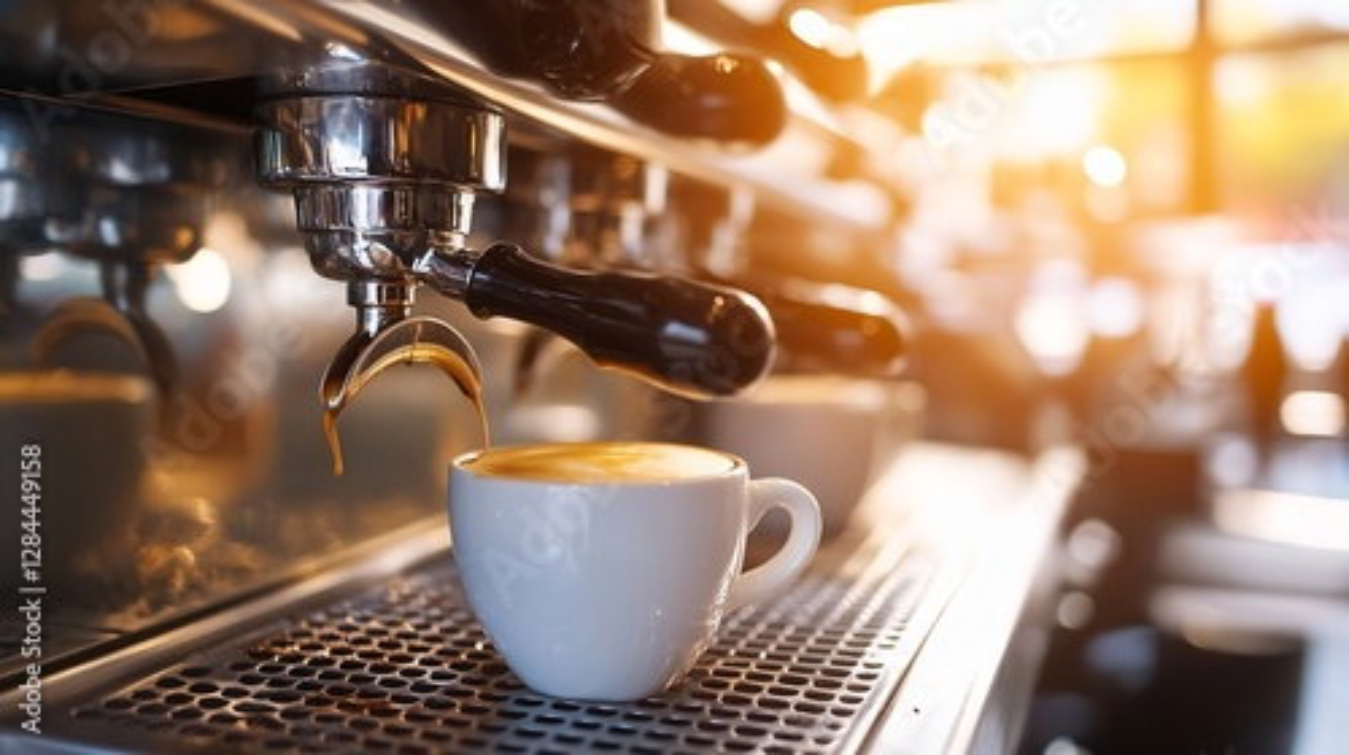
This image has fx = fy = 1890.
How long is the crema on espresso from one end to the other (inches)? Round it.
My estimate is 3 in.

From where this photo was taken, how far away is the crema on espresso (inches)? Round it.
Its depth is about 22 in.

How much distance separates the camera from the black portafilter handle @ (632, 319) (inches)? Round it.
About 19 in from the camera.

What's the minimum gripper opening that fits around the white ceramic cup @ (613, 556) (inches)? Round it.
Maybe 3 in.

